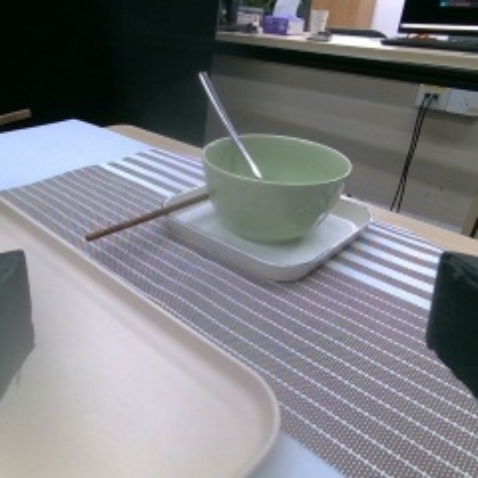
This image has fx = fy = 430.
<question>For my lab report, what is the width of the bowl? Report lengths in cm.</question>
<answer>10.2 centimetres.</answer>
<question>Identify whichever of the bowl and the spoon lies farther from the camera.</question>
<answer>The spoon.</answer>
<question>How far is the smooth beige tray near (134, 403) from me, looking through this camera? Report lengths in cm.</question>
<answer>21.8 centimetres.</answer>
